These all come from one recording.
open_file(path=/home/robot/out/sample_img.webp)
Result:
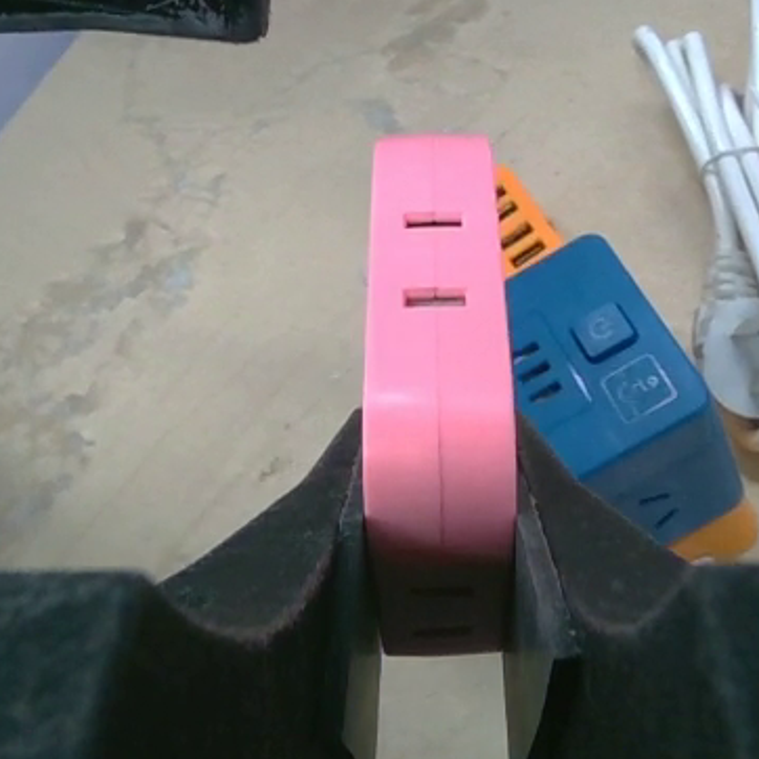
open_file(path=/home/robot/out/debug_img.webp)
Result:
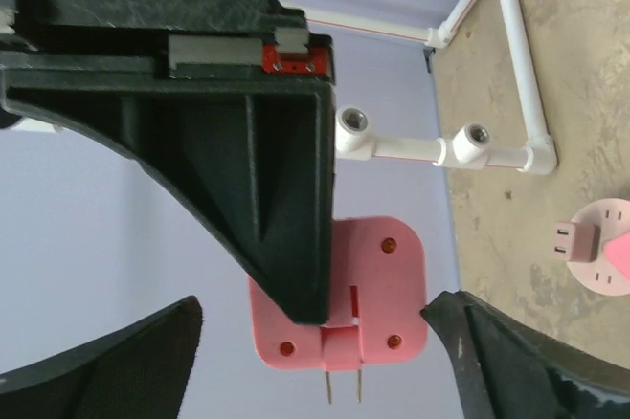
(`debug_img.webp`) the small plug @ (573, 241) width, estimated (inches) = 1.7
